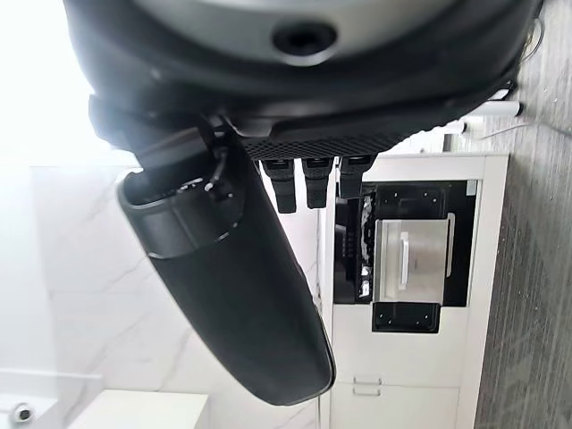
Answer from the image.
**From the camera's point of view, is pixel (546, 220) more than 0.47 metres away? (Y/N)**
Y

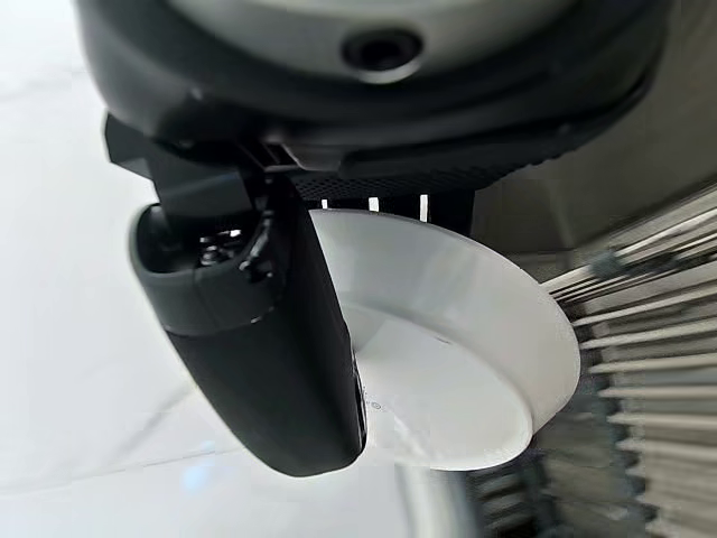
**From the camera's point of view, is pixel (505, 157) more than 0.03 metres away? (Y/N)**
Y

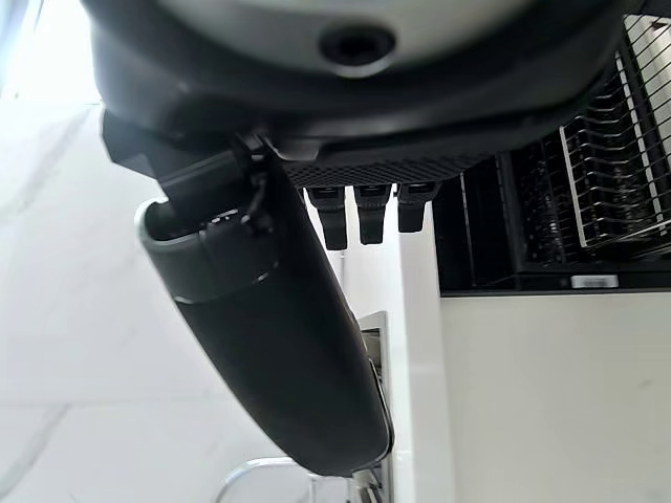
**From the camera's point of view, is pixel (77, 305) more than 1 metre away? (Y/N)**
N

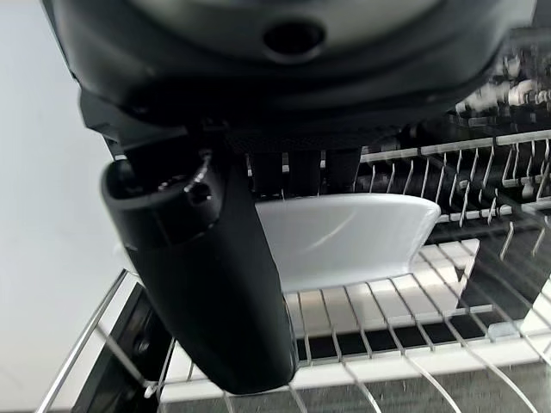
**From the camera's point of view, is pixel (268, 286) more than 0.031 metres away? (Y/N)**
Y

